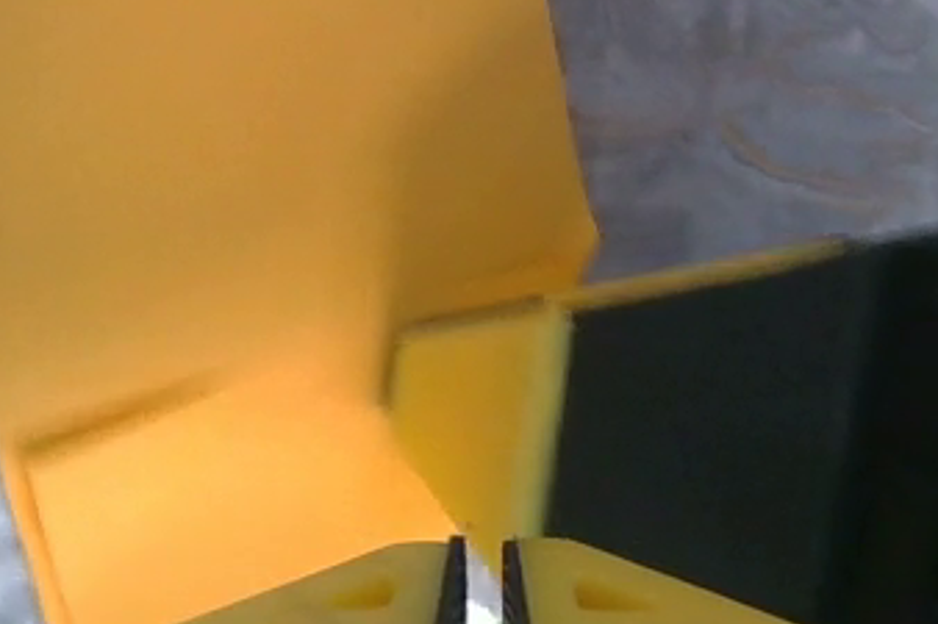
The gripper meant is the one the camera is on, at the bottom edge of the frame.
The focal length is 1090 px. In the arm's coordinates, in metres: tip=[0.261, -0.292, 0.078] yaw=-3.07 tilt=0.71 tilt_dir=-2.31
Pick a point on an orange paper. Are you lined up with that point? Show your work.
Orange paper: at (209, 54)
Spot straight below the gripper: (229, 452)
Gap right in the image: about -0.004 m
Gap up in the image: about 0.054 m
Image right, in the arm's axes = (cos(yaw), sin(yaw)) = (cos(-3.07), sin(-3.07)) = (-0.997, -0.072)
Image up, in the arm's axes = (-sin(yaw), cos(yaw)) = (0.072, -0.997)
Move = gap right * image right + gap up * image up = -0.004 * (-0.997, -0.072) + 0.054 * (0.072, -0.997) = (0.008, -0.054) m
Goal = tip + move = (0.261, -0.292) + (0.008, -0.054) = (0.269, -0.346) m
Distance to move = sqrt(0.008^2 + (-0.054)^2) = 0.055 m
Lined up (within 0.02 m)? 0.055 >= 0.02, so no
